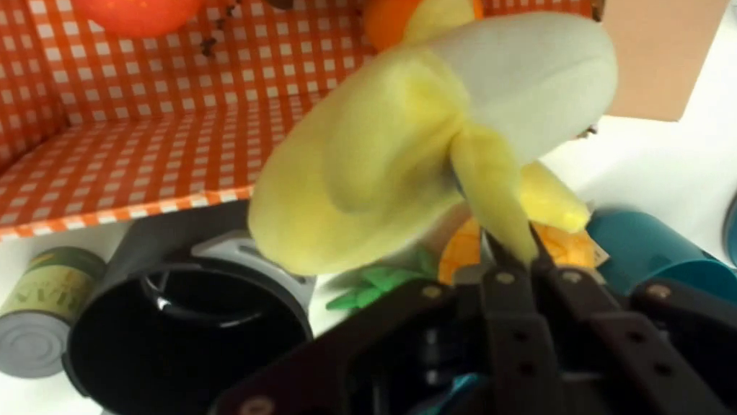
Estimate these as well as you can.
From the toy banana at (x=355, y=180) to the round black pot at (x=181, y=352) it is 237 mm.
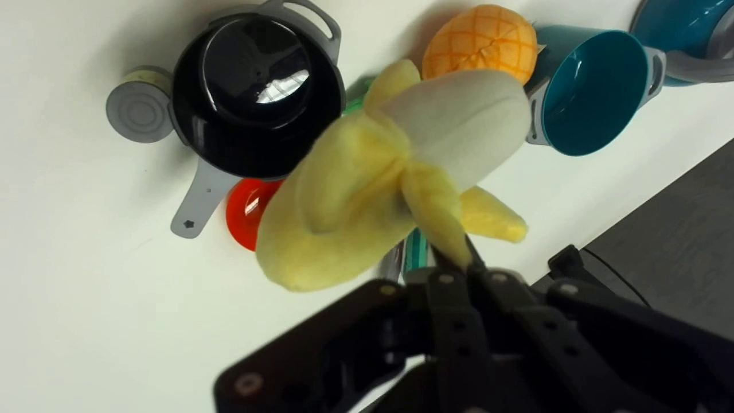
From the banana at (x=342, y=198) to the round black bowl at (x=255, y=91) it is 243 mm.
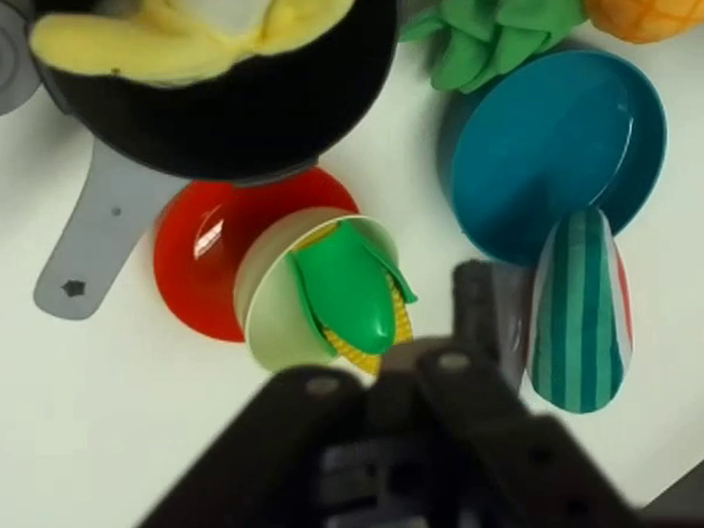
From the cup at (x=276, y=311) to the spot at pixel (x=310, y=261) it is 25 mm.
